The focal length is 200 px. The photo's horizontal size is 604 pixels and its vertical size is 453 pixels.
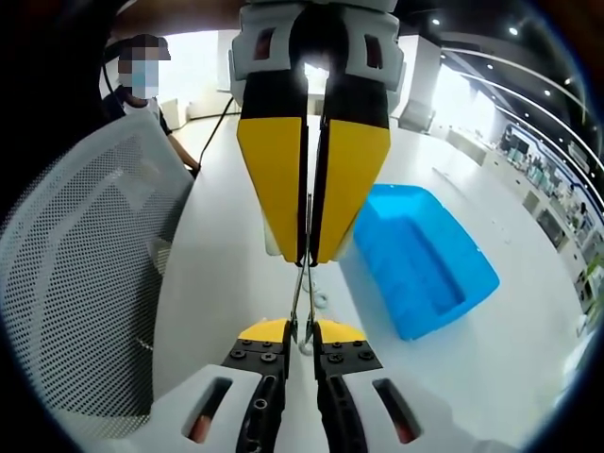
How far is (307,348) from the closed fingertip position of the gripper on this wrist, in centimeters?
2.9

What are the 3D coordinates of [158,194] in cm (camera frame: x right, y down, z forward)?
(-19.8, -4.9, 21.4)

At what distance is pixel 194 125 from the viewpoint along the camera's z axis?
312.3 cm

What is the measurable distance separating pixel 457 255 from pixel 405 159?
366 millimetres

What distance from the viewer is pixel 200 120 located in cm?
340.3

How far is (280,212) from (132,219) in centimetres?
21.7

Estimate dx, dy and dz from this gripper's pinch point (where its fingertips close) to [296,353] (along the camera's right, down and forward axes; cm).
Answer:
(-1.0, 3.0, 0.4)

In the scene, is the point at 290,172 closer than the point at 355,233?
Yes

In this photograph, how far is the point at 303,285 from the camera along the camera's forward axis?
0.17m

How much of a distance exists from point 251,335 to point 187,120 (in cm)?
474.0

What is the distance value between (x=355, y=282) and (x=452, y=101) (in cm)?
454.1

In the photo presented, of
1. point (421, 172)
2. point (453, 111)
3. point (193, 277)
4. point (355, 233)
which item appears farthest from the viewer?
point (453, 111)

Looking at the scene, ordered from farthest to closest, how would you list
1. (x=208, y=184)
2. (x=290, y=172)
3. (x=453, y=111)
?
(x=453, y=111), (x=208, y=184), (x=290, y=172)

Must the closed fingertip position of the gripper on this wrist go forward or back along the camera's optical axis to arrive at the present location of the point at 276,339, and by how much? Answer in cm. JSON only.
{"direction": "back", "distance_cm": 4.3}

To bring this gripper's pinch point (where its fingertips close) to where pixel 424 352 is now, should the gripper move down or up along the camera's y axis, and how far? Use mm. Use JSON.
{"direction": "down", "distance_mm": 46}

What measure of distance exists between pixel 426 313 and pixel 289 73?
0.510 feet

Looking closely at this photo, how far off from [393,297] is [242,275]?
137mm

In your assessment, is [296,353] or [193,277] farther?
[193,277]

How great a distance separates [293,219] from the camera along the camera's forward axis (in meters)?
0.06

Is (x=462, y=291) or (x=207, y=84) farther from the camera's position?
(x=207, y=84)

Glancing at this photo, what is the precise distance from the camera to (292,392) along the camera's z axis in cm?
10.7

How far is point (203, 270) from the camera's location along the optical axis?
17.4 centimetres

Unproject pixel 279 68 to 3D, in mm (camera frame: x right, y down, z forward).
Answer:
(-9, -59, 54)

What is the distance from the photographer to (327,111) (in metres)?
0.06

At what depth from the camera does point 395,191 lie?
22.4cm

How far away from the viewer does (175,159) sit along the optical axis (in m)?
0.25

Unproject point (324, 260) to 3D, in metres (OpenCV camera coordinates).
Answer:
(0.006, 0.010, 0.064)
